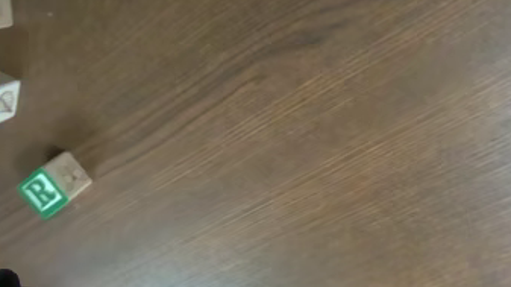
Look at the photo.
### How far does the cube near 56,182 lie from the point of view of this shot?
Around 13.3 inches.

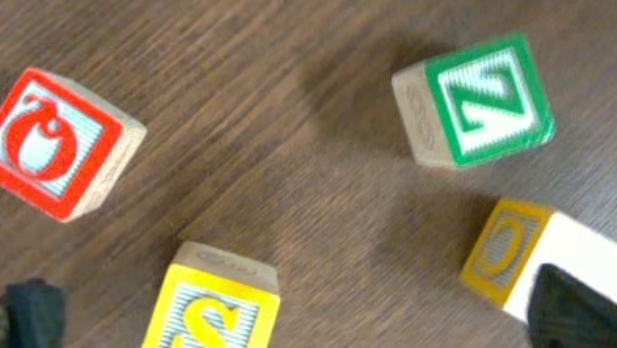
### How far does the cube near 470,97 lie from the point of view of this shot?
Around 5.4 inches.

